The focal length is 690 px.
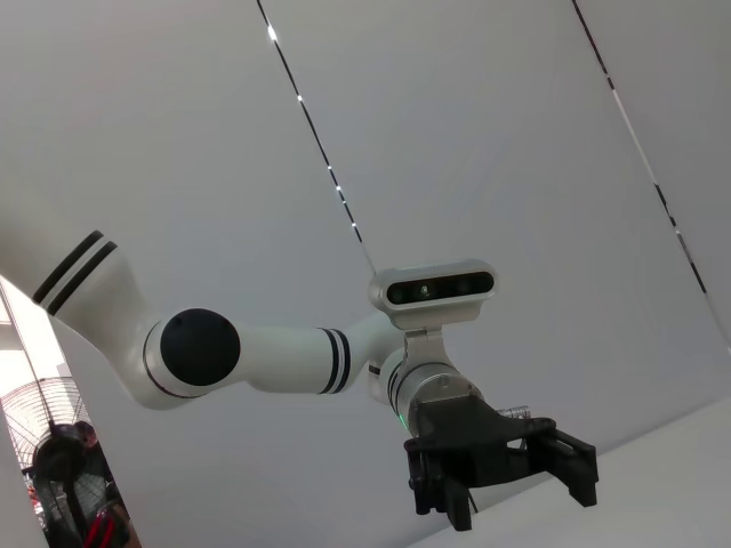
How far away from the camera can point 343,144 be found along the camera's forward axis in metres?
0.952

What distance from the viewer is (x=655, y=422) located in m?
0.958

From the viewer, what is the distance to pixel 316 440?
36.51 inches

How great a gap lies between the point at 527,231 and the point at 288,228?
331mm

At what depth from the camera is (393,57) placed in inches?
37.85

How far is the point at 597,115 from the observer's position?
0.976 meters

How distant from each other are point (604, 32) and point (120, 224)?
27.69 inches

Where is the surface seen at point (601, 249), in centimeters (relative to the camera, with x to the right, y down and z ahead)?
(31.8, -3.7, 96.9)

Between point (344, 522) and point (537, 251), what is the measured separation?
1.480 ft

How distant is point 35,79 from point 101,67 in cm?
8.4

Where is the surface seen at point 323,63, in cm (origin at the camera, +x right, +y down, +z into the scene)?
(-6.8, -29.2, 95.4)

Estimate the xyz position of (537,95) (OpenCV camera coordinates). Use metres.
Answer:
(0.230, -0.253, 0.973)

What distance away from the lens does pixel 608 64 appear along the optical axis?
0.977m

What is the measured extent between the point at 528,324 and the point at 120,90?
63.3 centimetres

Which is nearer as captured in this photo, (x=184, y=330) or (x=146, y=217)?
(x=184, y=330)

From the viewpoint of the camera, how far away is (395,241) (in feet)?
3.128

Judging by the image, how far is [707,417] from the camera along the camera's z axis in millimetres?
907

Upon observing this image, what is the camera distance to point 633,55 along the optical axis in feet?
3.033

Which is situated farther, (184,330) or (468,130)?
(468,130)

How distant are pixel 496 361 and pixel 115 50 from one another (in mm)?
660
